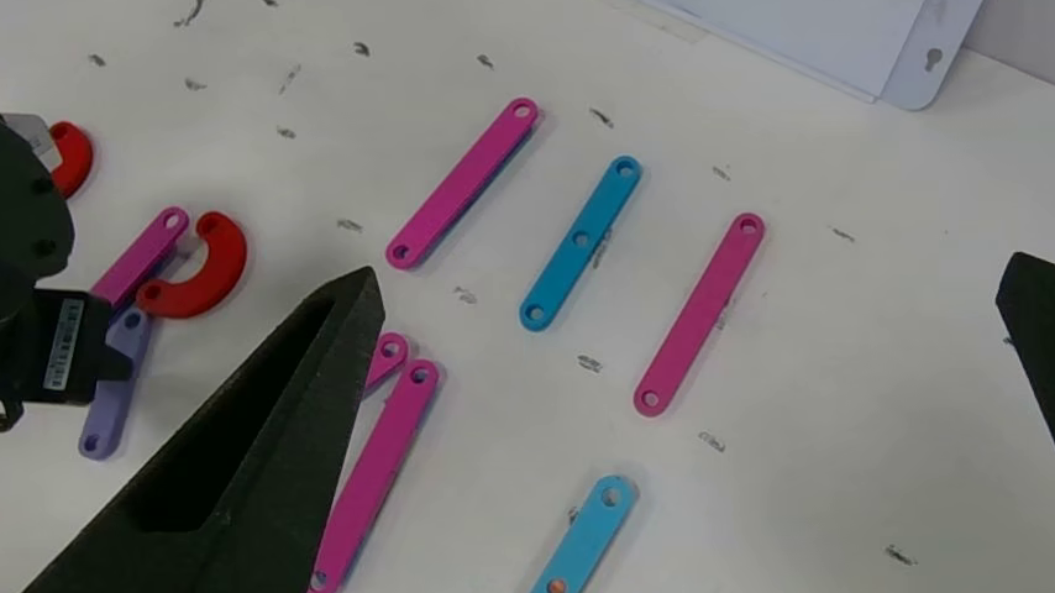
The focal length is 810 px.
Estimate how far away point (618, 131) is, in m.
0.487
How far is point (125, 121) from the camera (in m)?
0.520
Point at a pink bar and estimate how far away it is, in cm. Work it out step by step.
Position in the image: (724, 273)
Edge pixels: (642, 414), (756, 215)
Apparent size = √((756 − 642)² + (414 − 215)²) = 229 px
True size ≈ 13.1 cm
Depth = focal length × true size ÷ apparent size = 810 × 13.1 ÷ 229 = 46.3 cm
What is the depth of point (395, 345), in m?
0.438
